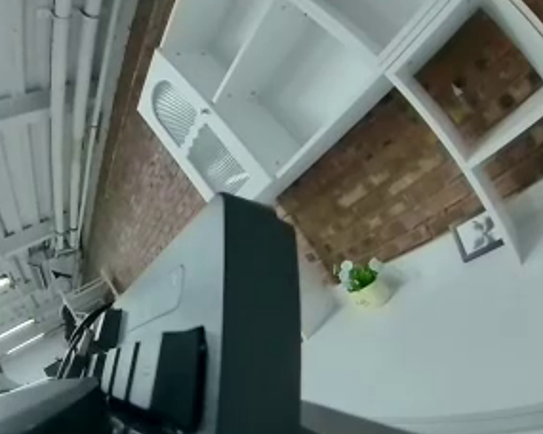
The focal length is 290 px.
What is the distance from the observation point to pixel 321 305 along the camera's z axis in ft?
3.785

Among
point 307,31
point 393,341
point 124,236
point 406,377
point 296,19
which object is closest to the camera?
point 406,377

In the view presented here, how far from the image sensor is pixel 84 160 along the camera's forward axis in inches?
81.16

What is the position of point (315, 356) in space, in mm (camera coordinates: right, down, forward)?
(157, 431, 888)

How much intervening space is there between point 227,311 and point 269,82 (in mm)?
1098

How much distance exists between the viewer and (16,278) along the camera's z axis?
9.942 feet

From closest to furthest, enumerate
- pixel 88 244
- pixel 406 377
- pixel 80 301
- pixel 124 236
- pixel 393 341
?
1. pixel 406 377
2. pixel 393 341
3. pixel 124 236
4. pixel 80 301
5. pixel 88 244

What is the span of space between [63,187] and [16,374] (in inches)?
137.40

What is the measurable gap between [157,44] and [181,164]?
808mm

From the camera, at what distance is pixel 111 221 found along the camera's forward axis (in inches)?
101.26

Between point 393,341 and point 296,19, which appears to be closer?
point 393,341

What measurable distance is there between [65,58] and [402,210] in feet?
5.684

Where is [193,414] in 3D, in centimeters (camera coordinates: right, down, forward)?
(-1.5, 4.7, 5.8)

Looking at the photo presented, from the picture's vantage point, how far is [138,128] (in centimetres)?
173.7

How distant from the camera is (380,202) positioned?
1055 mm

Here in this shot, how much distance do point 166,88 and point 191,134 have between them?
210 mm

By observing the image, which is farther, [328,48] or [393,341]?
[328,48]

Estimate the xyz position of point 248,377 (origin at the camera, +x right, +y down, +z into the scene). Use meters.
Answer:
(-0.003, 0.038, 0.063)

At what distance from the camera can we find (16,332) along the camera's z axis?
3.139m

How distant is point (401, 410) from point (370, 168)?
0.735m

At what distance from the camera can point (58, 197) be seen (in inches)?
83.19

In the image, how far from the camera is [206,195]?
3.518ft

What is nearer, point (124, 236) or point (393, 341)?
point (393, 341)
